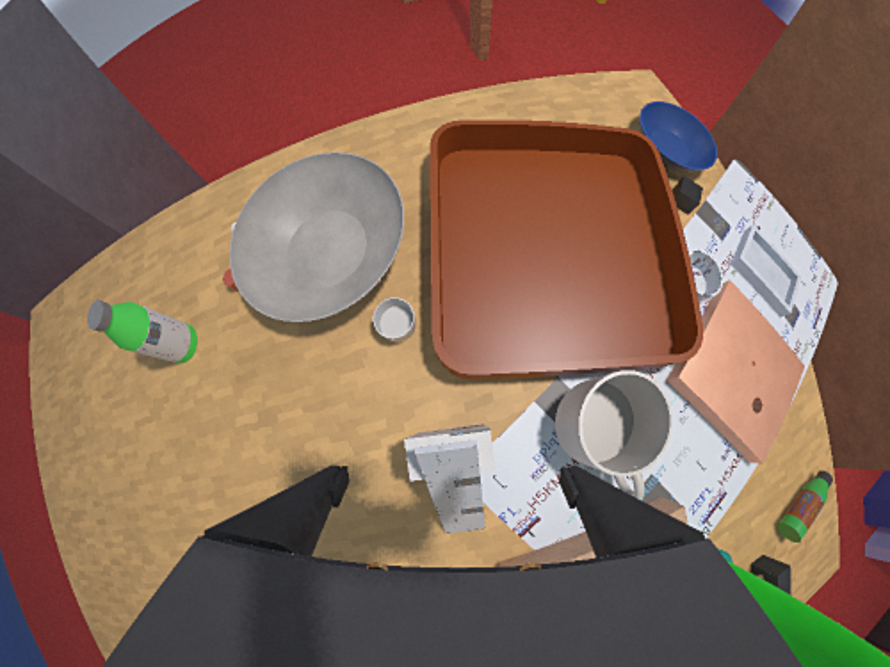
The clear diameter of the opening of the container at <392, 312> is 0.039 m.
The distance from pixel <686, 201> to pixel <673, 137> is 0.134 m.
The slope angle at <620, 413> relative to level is 0°.
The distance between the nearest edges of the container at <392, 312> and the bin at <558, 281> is 0.019 m.
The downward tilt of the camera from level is 78°.
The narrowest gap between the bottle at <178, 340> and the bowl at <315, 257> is 0.101 m.
